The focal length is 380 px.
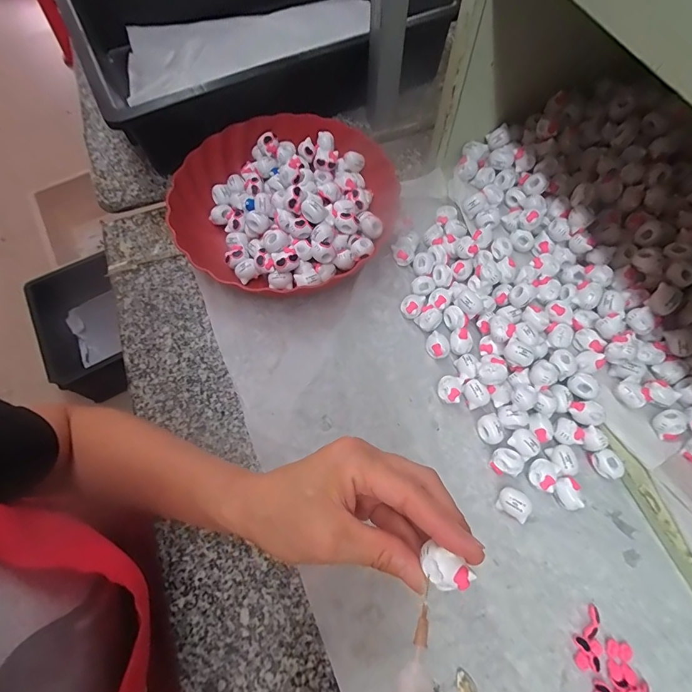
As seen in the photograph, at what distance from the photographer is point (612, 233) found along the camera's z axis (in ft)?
1.256

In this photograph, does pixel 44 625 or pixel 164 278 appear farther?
pixel 164 278

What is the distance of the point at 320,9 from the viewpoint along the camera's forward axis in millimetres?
625

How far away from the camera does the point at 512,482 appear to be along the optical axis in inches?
13.33

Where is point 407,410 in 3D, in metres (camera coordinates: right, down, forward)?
(0.058, 0.061, 0.363)

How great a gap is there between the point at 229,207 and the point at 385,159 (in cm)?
18.9

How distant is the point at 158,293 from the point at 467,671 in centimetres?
44.8

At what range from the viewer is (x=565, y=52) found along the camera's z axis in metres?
0.388

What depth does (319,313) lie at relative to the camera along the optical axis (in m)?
0.404

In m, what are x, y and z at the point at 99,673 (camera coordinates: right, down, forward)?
(-0.128, 0.170, 0.199)

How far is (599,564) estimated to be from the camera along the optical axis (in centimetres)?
31.2

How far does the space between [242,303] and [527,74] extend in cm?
38.0

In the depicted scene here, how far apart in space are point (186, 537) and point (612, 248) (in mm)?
475

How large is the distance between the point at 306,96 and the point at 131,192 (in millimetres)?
277

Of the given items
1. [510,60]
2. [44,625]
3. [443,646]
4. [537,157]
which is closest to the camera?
[44,625]

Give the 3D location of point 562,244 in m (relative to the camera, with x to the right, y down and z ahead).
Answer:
(0.225, -0.106, 0.398)

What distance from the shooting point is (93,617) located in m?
0.203

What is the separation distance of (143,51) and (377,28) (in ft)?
1.164

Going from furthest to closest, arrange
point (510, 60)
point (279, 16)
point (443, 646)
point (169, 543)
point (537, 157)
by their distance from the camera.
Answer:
point (279, 16)
point (537, 157)
point (510, 60)
point (169, 543)
point (443, 646)

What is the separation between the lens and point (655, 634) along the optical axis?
29.5cm

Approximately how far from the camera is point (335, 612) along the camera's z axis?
303mm

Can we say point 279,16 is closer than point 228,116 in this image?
No
